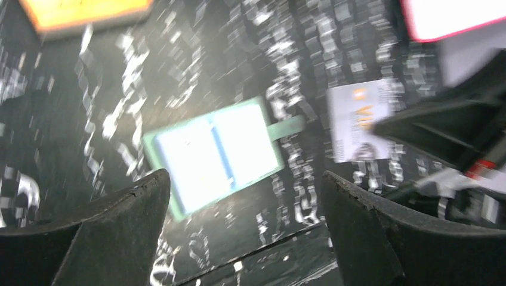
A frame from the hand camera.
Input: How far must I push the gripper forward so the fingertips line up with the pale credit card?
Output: about 0.106 meters
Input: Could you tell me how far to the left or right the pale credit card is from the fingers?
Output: 0.109 meters to the right
